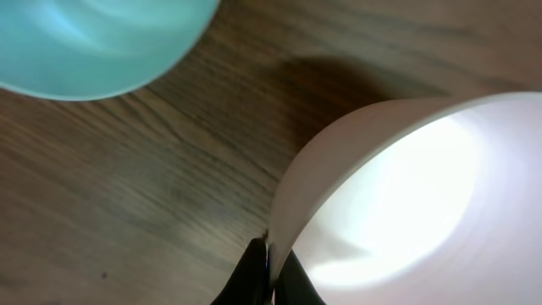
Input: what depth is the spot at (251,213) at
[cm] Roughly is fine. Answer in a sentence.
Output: The spot at (251,213) is at a depth of 17 cm.
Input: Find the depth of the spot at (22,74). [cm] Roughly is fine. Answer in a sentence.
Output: The camera is separated from the spot at (22,74) by 10 cm.
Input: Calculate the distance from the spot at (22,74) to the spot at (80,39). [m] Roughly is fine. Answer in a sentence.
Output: The real-world distance between the spot at (22,74) and the spot at (80,39) is approximately 0.04 m.
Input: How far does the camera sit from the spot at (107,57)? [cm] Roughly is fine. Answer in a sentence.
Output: From the viewpoint of this photo, the spot at (107,57) is 13 cm away.
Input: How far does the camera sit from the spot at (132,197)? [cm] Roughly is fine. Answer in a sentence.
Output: The spot at (132,197) appears at a camera distance of 16 cm.
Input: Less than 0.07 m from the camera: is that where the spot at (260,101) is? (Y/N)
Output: N
